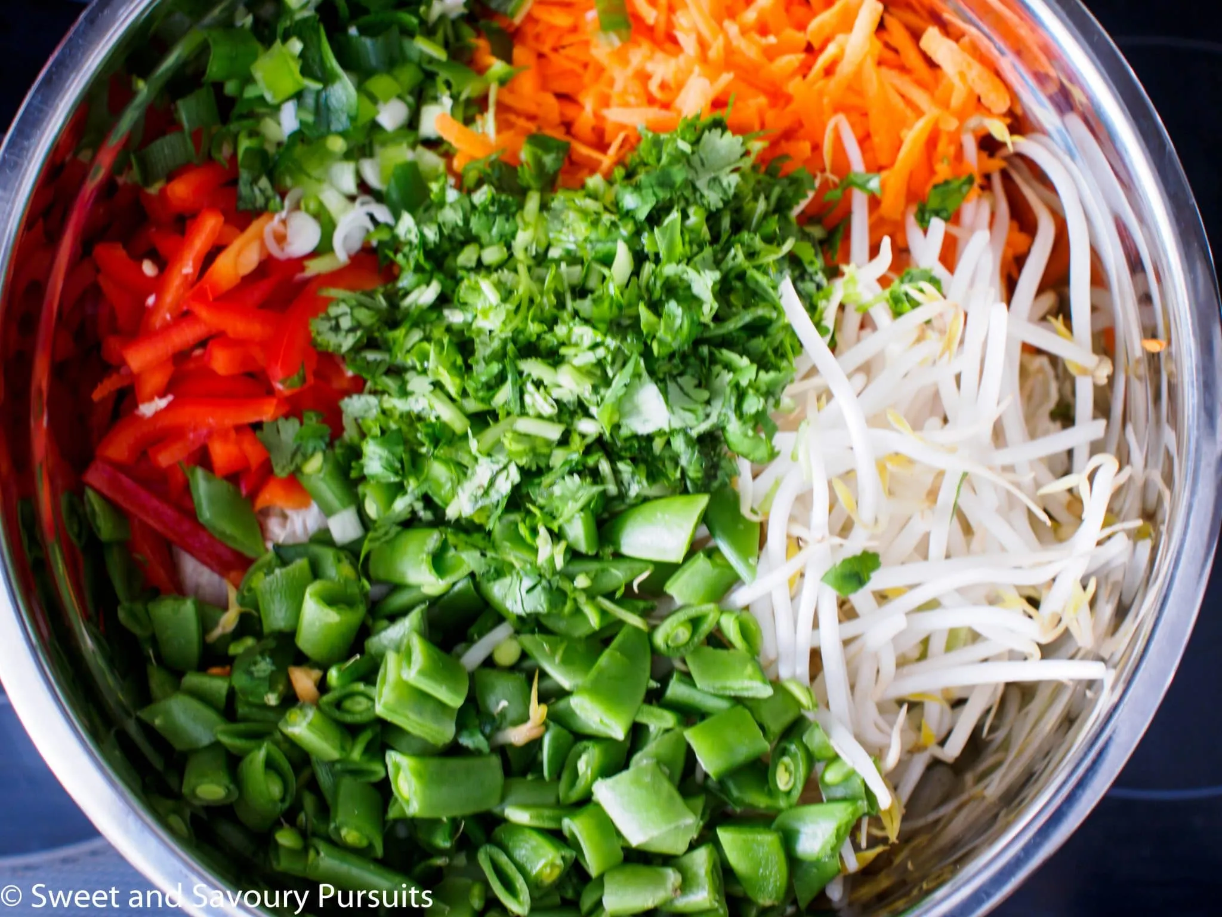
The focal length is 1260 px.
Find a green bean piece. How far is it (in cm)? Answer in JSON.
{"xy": [353, 871], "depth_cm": 24.6}
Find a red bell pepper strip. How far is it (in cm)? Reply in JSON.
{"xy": [181, 422], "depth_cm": 27.2}
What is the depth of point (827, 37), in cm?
28.8
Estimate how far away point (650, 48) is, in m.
0.288
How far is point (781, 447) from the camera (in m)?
0.272
